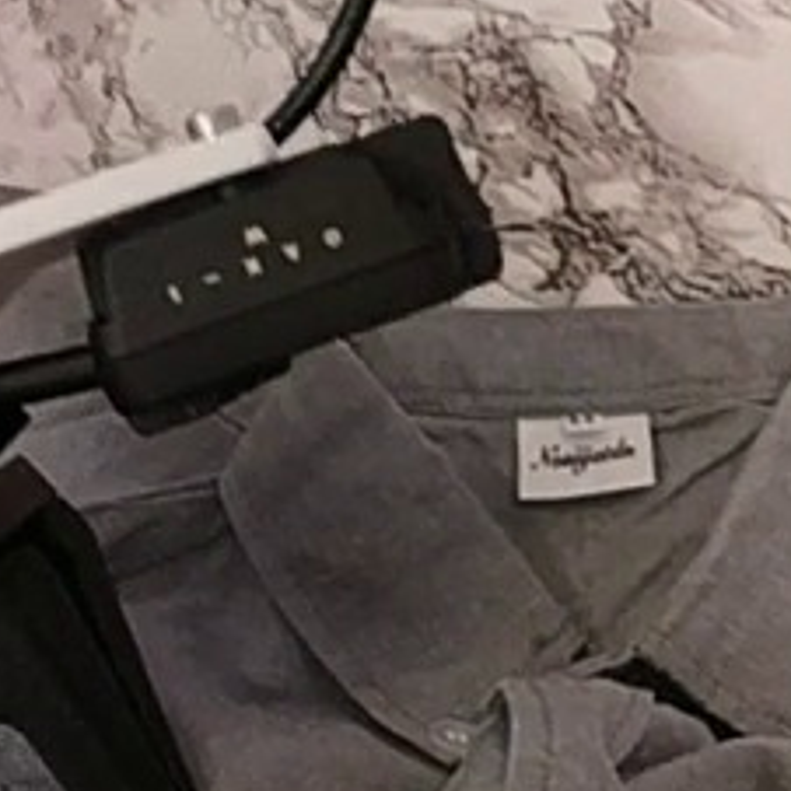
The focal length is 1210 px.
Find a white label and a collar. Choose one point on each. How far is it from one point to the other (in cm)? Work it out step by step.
White label: at (579, 456), depth ≈ 28.8 cm
Collar: at (369, 537), depth ≈ 27.0 cm
Gap in the image plane ≈ 5.2 cm
Depth gap = 28.8 − 27.0 = 1.8 cm
Total distance = √(gap in the image plane² + depth gap²) = √(5.2² + 1.8²) = 5.5 cm
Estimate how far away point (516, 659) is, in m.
0.254
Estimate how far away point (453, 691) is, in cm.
24.7
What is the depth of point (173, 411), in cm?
15.0
